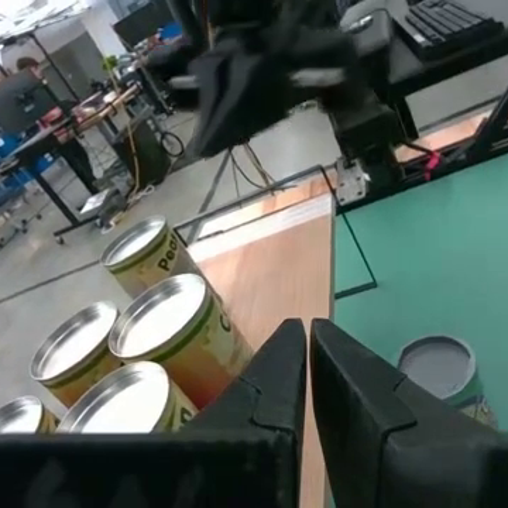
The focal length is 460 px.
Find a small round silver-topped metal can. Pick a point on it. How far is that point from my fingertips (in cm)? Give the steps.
Where the fingertips would meet: at (307, 338), depth ≈ 11.0 cm
Small round silver-topped metal can: at (74, 360), depth ≈ 27.6 cm
Ahead = object depth - fingertip depth = 27.6 - 11.0 = 16.6 cm
Right of the fingertips ≈ -12.6 cm
Down from the fingertips ≈ 4.3 cm
Total distance = sqrt(ahead^2 + right^2 + down^2) = sqrt(16.6^2 + (-12.6)^2 + 4.3^2) = 21.3 cm
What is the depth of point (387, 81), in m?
1.012
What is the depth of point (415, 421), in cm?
6.0
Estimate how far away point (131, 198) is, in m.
4.465
